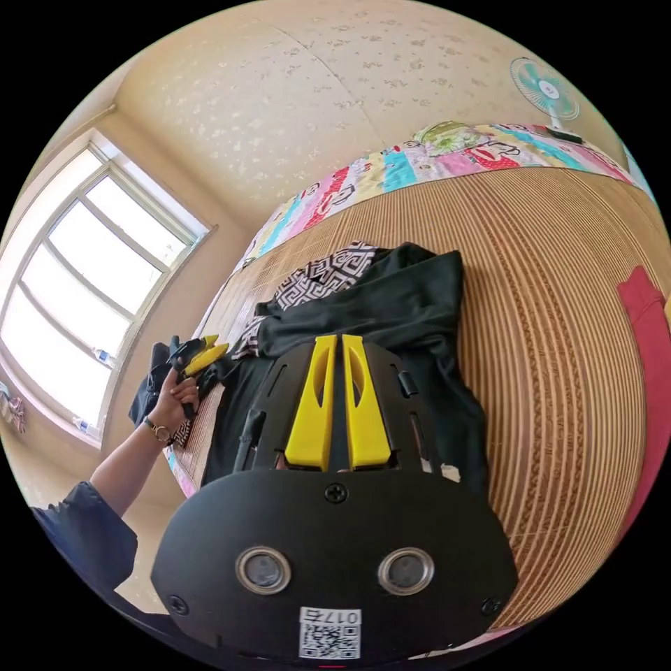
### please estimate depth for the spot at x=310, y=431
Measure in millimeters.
67 mm.

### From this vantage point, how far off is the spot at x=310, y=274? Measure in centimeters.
40.1 cm.

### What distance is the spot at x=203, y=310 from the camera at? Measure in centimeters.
121.0 cm.

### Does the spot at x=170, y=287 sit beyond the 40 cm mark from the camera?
Yep.

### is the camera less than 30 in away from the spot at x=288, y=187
Nope.

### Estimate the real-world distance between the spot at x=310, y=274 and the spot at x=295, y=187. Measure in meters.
1.234 m.

